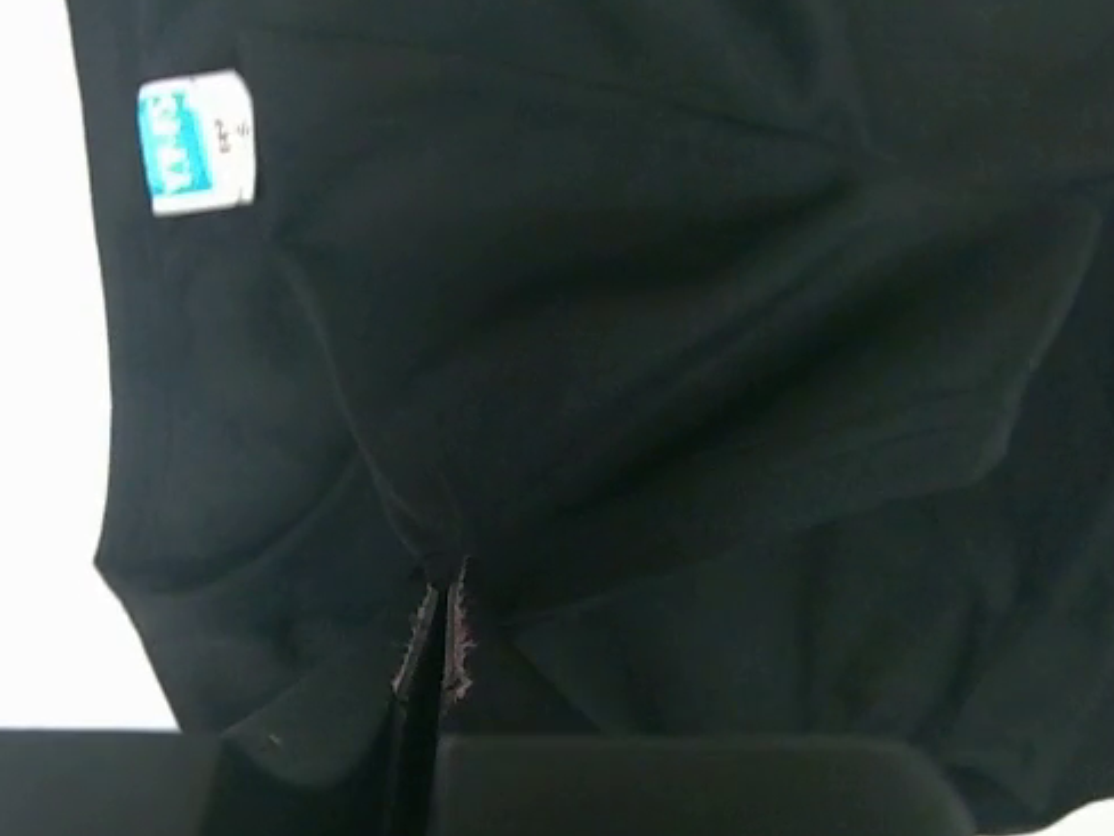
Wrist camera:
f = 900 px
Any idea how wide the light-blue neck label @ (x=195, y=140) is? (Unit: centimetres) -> 2.4 cm or so.
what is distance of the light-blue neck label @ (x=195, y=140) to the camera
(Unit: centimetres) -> I'd estimate 19.0 cm.
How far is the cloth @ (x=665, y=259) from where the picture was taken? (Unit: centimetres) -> It's 19.9 cm away.
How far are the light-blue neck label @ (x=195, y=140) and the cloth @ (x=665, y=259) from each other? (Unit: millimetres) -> Roughly 105 mm in a straight line.
